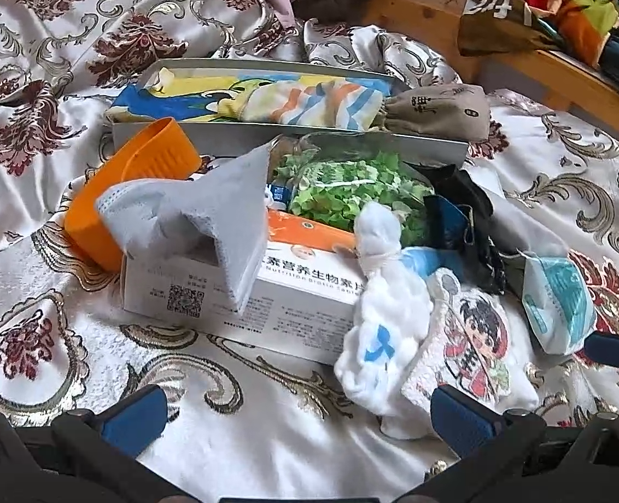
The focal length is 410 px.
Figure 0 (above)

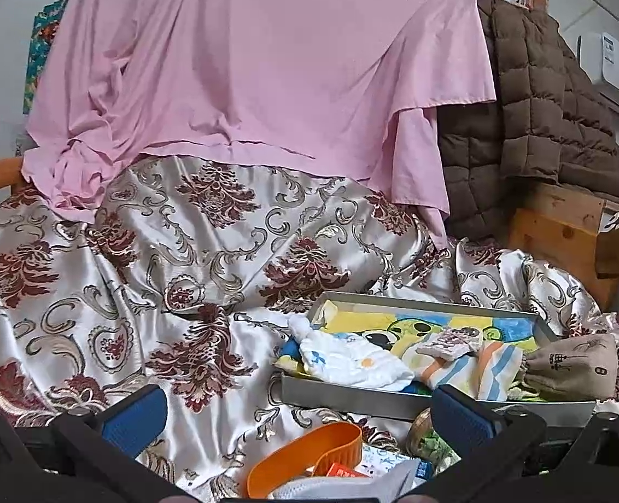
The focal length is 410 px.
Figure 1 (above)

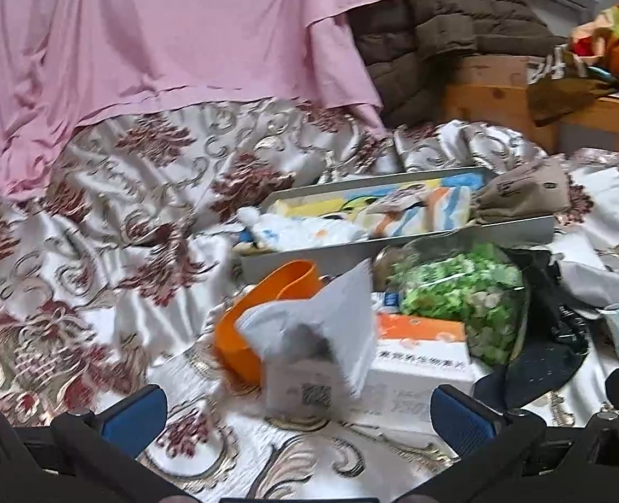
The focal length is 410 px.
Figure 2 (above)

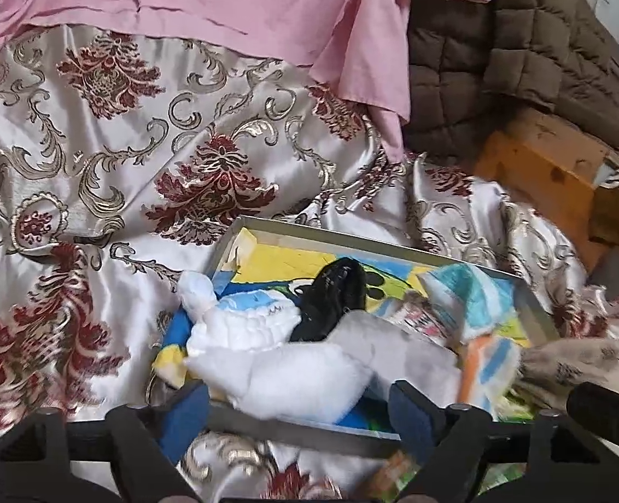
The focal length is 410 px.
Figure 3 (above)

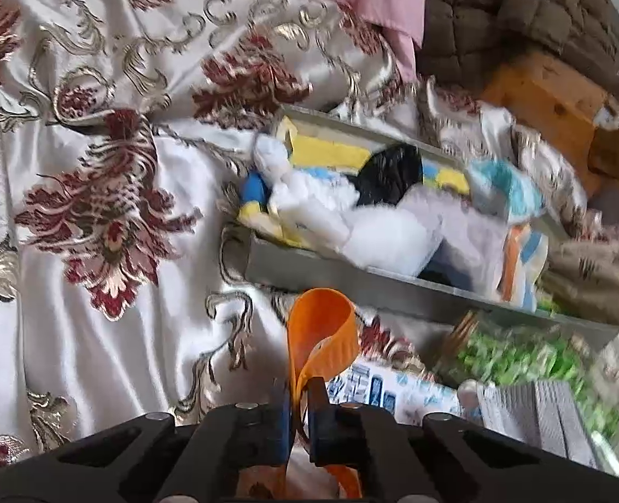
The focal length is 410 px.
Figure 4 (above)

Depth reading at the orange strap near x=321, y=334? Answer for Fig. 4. Somewhere near 6.1 inches.
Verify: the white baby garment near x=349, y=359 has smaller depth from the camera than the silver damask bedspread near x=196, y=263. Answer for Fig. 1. yes
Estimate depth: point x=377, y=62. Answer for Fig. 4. It's 24.0 inches away.
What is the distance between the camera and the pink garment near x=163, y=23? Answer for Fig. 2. The pink garment near x=163, y=23 sits about 37.7 inches away.
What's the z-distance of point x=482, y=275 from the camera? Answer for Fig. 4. I'd estimate 11.3 inches.
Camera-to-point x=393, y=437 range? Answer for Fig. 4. Around 3.2 inches.
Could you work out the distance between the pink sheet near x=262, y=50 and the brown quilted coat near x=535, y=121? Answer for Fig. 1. The distance is about 28.6 inches.
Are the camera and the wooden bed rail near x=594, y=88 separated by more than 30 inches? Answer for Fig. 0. no
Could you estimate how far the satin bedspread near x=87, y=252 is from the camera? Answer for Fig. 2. That's 16.6 inches.
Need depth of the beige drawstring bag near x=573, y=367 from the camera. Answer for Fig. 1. The beige drawstring bag near x=573, y=367 sits about 14.6 inches away.
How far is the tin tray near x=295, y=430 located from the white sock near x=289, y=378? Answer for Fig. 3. Estimated: 1.3 inches.
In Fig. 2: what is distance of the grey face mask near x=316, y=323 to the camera 7.4 inches.
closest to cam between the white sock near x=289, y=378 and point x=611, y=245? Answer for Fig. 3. Going with the white sock near x=289, y=378.
